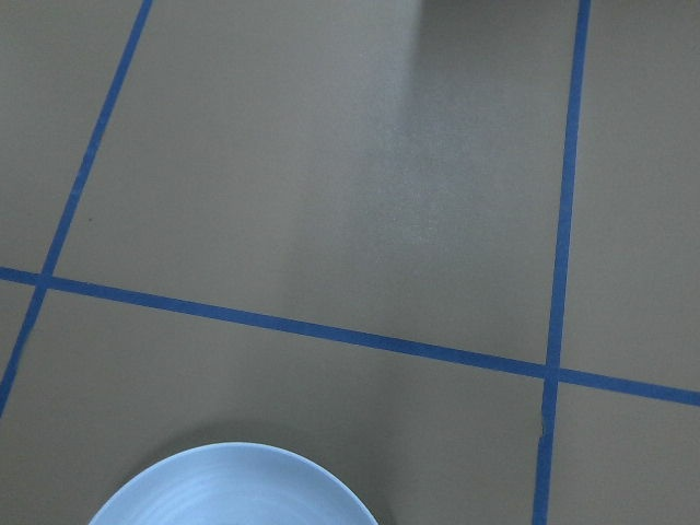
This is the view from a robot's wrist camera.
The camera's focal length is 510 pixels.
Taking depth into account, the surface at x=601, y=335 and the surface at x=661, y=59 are 9.9 in apart.
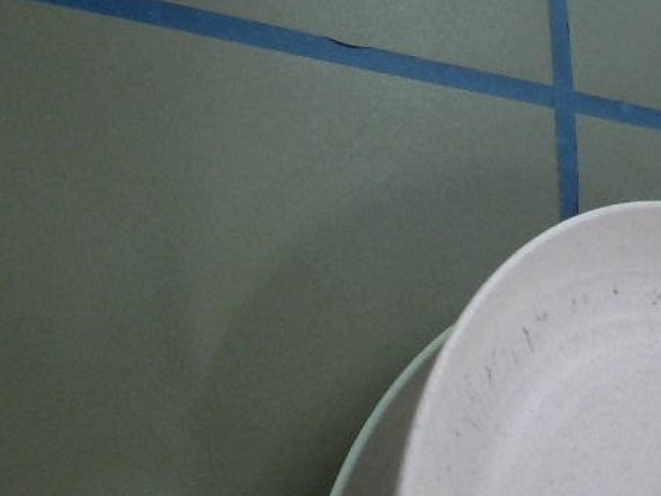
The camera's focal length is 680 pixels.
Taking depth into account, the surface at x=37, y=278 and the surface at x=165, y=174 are 1.9 in apart.
